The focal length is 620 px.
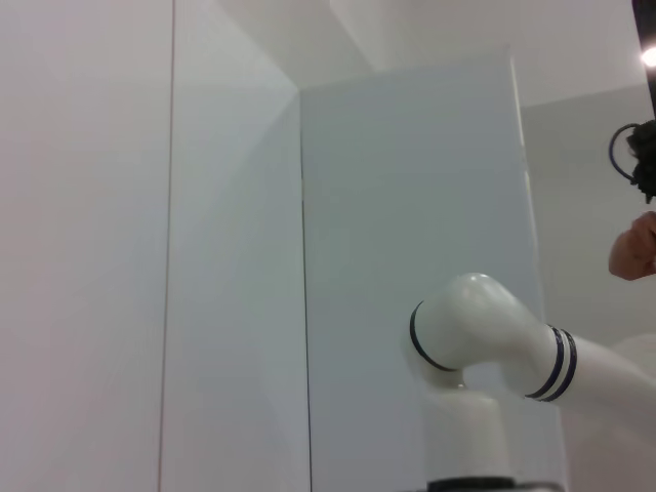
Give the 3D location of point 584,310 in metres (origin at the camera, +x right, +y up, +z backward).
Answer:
(0.829, -0.191, -1.982)

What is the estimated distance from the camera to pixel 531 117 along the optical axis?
87.24 inches

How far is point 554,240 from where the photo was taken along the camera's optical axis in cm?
207.9

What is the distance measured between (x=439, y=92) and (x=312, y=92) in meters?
0.252

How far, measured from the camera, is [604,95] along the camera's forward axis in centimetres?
211.7

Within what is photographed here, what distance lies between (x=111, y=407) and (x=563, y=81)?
6.638 feet

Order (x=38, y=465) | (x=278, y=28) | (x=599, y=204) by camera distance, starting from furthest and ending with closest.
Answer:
1. (x=599, y=204)
2. (x=278, y=28)
3. (x=38, y=465)

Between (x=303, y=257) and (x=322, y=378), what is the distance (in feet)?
0.719

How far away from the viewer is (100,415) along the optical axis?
2.028 feet

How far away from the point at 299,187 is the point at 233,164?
230 millimetres

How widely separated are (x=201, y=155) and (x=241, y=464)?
423 millimetres

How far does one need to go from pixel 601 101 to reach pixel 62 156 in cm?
195.5

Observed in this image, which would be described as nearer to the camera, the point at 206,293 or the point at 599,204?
the point at 206,293

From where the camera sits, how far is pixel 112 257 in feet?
2.189

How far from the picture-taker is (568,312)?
6.570 ft

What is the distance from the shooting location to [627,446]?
182.6cm

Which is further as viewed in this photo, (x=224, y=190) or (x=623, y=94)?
(x=623, y=94)

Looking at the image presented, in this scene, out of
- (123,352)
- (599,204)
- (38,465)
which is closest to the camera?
(38,465)

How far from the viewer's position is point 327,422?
1.022 meters

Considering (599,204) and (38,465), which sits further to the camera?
(599,204)

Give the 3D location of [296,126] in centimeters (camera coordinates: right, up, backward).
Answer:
(-4.7, 23.7, -120.1)

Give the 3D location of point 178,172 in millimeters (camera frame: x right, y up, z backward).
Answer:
(-185, 100, -811)

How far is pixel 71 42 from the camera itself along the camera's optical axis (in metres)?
0.665
